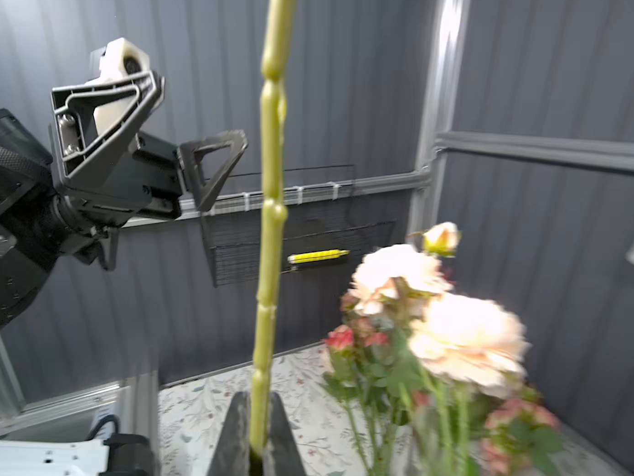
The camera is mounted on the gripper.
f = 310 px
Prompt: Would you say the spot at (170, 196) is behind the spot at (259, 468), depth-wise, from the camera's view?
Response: Yes

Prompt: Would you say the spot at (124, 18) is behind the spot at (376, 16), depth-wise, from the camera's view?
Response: No

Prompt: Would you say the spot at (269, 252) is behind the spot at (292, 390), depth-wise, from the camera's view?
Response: No

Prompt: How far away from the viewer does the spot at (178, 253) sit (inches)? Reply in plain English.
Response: About 24.5 inches from the camera.

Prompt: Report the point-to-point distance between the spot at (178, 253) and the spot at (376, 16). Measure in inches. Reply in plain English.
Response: Estimated: 24.7 inches.

